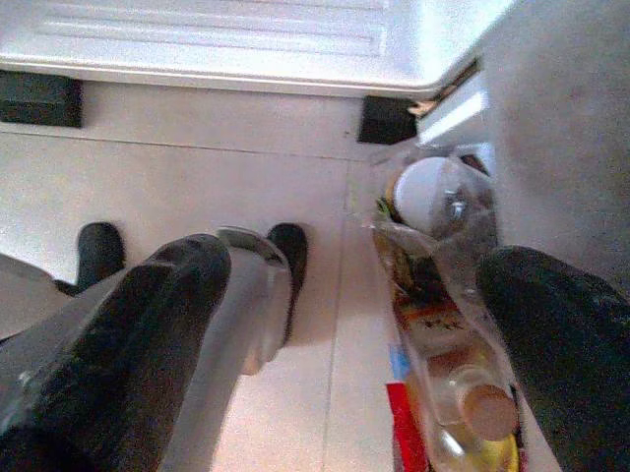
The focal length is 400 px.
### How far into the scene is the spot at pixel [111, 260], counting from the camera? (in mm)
608mm.

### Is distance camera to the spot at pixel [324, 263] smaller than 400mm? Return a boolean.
False

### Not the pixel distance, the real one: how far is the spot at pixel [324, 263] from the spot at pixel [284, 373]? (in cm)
Best guess: 18.9cm.

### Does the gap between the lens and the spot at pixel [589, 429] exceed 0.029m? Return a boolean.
True

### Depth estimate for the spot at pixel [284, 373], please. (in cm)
The camera is 64.5cm from the spot at pixel [284, 373].

